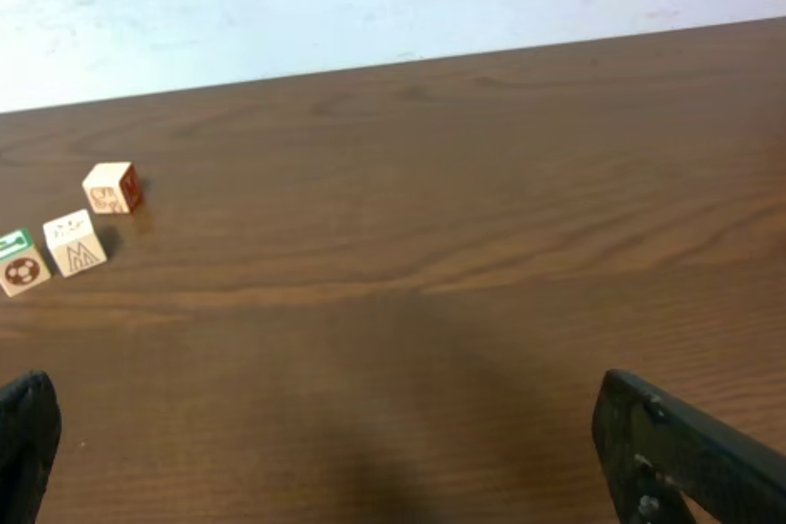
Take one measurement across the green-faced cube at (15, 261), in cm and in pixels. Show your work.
True size ≈ 4.0 cm
Opposite edges: (2, 235), (29, 289)
Size in the image = √((29 - 2)² + (289 - 235)²) = 60 px
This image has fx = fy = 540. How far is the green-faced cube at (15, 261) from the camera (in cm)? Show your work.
Depth = focal length · true size / size in the image = 540 · 4.0 / 60 = 36.0 cm
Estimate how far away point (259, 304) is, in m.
0.328
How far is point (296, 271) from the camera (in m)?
0.347
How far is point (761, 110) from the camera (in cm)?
42.7
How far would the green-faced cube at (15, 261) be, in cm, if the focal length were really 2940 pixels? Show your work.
Depth = focal length · true size / size in the image = 2940 · 4.0 / 60 = 196.0 cm
